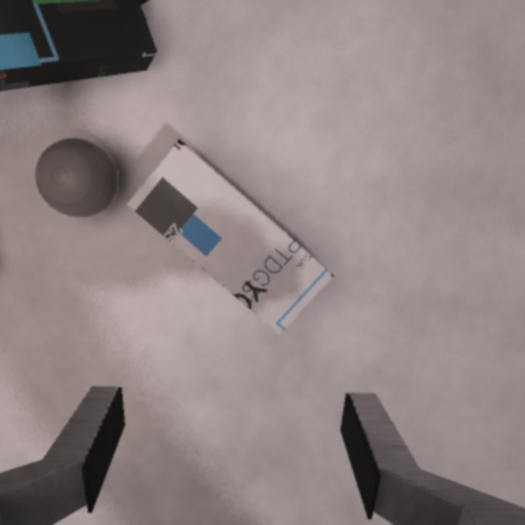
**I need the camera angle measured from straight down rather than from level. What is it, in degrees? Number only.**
8

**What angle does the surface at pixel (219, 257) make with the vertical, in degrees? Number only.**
90

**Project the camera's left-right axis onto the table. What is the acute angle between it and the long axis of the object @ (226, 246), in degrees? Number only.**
41

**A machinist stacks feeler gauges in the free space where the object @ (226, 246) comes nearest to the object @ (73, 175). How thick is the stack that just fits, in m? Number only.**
0.014

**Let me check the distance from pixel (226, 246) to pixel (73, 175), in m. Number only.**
0.078

